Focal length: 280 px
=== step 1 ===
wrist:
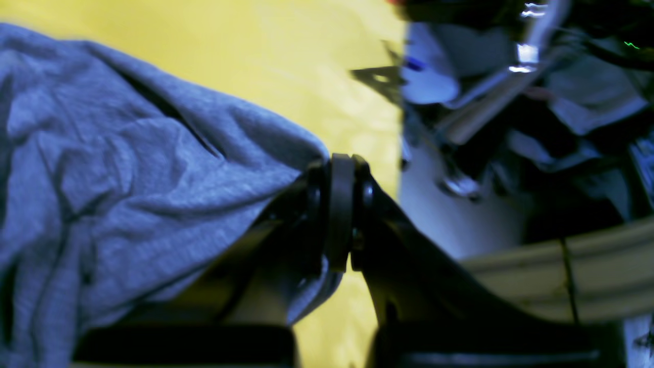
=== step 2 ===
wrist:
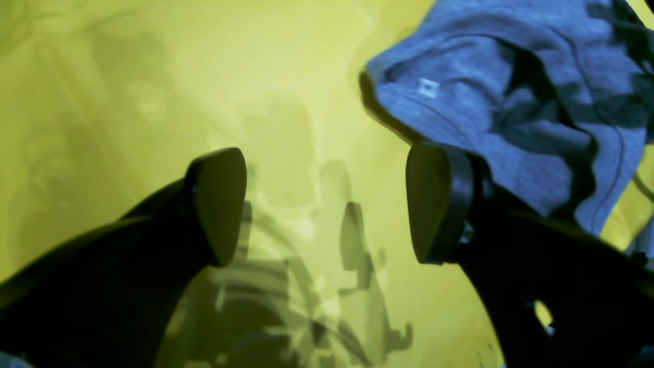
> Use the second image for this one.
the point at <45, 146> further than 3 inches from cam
yes
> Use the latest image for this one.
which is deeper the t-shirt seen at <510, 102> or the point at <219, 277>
Between the point at <219, 277> and the t-shirt seen at <510, 102>, the one that lies farther from the camera is the t-shirt seen at <510, 102>.
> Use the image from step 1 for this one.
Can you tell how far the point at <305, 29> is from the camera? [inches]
The depth of the point at <305, 29> is 12.1 inches.
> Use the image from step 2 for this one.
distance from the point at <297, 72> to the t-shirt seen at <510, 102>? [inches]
The direct distance between the point at <297, 72> and the t-shirt seen at <510, 102> works out to 7.3 inches.
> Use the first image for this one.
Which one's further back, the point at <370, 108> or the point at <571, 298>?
Comparing the point at <571, 298> and the point at <370, 108>, the more distant object is the point at <370, 108>.
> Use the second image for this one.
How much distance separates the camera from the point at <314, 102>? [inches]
The distance between the lens and the point at <314, 102> is 8.3 inches.
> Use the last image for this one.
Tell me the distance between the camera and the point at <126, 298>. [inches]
From the lens, the point at <126, 298> is about 2.3 inches away.
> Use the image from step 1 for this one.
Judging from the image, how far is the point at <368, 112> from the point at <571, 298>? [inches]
The distance of the point at <368, 112> from the point at <571, 298> is about 9.5 inches.
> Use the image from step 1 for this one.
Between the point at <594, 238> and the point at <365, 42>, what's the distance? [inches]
Between the point at <594, 238> and the point at <365, 42>, the distance is 12.3 inches.
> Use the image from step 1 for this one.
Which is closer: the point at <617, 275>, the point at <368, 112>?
Out of the point at <617, 275> and the point at <368, 112>, closest to the camera is the point at <617, 275>.
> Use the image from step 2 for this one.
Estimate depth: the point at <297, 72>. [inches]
Measured from the camera, the point at <297, 72> is 8.3 inches away.
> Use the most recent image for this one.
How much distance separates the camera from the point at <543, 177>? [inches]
The point at <543, 177> has a depth from the camera of 8.7 inches.
